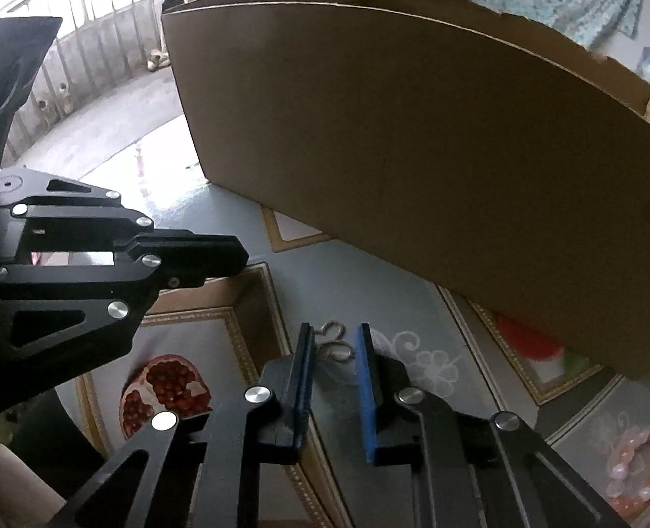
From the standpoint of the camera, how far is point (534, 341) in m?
0.124

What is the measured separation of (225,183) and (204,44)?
9.1 centimetres

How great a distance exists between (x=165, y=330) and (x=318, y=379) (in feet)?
0.252

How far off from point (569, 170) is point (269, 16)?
10.3 cm

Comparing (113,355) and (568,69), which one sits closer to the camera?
(113,355)

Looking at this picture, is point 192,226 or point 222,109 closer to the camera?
point 222,109

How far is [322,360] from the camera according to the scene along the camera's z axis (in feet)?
0.408

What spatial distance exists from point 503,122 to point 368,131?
0.045 meters

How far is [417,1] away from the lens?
7.69 inches

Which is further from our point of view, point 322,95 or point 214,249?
point 214,249

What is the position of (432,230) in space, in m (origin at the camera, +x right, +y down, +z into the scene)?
(0.043, -0.013, 0.117)

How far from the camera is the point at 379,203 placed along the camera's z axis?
0.402ft

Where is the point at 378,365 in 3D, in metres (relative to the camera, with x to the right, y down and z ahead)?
(0.017, 0.032, 0.094)

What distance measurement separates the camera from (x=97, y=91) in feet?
5.027

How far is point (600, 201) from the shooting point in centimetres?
6.3

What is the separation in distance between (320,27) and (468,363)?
140mm

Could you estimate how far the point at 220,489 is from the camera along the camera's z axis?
4.7 centimetres

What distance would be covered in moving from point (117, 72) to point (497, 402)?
8.507ft

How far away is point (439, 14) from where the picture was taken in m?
0.196

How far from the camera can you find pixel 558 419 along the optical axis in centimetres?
10.0

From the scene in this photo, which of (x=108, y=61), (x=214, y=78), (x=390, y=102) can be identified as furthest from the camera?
(x=108, y=61)

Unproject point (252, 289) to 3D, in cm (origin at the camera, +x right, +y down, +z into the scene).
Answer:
(-3.5, 1.2, 14.4)

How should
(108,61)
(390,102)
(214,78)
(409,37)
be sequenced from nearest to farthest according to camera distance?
(409,37) → (390,102) → (214,78) → (108,61)
